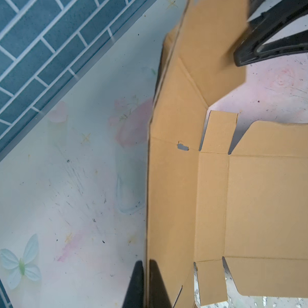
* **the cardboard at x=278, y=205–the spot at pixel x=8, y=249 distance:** 53.8cm
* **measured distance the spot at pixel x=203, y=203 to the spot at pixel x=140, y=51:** 32.6cm
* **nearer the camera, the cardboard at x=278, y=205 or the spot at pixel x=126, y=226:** the cardboard at x=278, y=205
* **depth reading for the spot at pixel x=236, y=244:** 26.7cm
